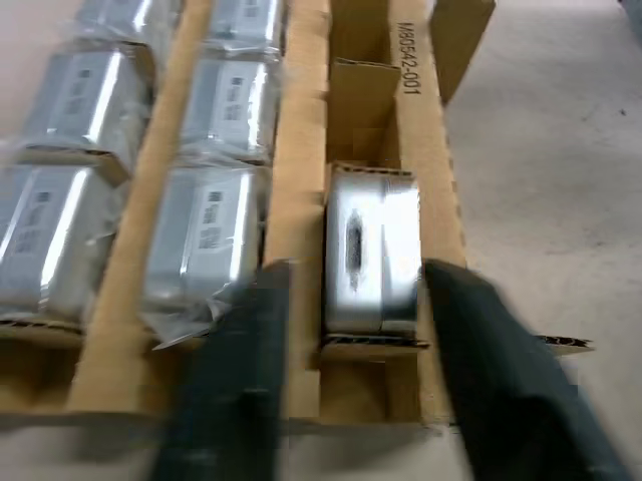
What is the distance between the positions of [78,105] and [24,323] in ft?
0.217

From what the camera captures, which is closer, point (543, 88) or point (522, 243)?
point (522, 243)

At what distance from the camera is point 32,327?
0.309 feet

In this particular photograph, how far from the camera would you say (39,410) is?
0.386 ft

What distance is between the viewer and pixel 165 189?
0.106m

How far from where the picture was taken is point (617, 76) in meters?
0.217

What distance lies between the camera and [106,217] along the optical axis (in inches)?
4.48

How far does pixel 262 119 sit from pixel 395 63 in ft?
0.218

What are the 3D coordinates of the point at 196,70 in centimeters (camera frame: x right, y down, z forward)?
(-4.0, -5.6, 12.7)

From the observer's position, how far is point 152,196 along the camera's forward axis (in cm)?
12.0

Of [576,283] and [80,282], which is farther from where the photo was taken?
[576,283]

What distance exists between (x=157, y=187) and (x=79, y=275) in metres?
0.034

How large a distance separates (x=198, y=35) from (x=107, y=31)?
0.103ft

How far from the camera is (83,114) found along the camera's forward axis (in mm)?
118

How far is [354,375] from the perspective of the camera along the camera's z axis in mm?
125

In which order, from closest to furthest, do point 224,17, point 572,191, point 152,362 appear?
point 152,362 → point 224,17 → point 572,191

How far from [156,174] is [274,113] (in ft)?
0.141

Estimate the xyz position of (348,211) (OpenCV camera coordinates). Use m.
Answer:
(0.007, -0.008, 0.104)

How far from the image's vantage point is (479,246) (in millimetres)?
159

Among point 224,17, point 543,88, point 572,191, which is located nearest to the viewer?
point 224,17

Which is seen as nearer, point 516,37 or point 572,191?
point 572,191

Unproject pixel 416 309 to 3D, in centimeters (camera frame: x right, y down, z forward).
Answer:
(2.3, 1.6, 9.4)

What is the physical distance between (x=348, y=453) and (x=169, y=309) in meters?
0.070
